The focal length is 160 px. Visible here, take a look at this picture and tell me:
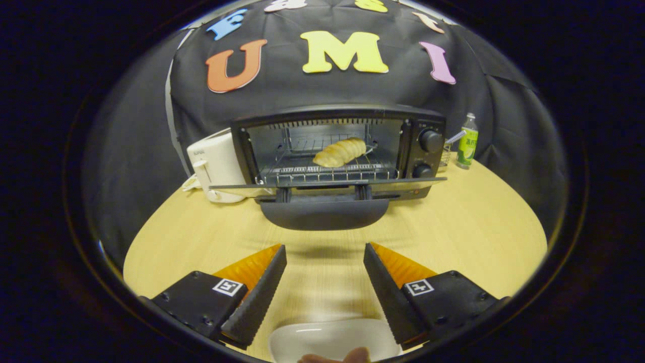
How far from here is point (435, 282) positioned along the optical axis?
63mm

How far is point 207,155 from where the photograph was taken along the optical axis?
25.0 cm

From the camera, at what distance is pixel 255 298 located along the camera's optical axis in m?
0.066

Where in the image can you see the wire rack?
(322, 174)

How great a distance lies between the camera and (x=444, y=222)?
23.4 centimetres

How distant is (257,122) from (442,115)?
0.283m

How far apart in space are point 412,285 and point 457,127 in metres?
0.892

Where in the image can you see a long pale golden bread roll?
(340,152)

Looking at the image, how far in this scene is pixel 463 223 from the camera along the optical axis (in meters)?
0.219

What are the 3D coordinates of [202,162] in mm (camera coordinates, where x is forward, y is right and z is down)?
(252, -243, -59)

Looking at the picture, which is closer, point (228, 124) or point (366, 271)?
point (366, 271)

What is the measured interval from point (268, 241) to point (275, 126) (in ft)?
0.663

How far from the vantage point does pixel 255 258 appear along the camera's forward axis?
0.113m

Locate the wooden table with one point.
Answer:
[468, 227]

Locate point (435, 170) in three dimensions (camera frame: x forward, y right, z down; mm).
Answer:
(239, 189, -36)

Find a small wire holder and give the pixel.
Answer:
[446,154]

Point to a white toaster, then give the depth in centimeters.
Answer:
(214,164), 26.2 centimeters

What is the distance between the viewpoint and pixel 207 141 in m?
0.254

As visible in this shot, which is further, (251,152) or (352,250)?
(251,152)

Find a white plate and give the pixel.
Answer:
(328, 340)

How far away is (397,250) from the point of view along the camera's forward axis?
20.6 centimetres

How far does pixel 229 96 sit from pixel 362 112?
2.103ft

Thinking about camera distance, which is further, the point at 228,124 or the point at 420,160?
the point at 228,124
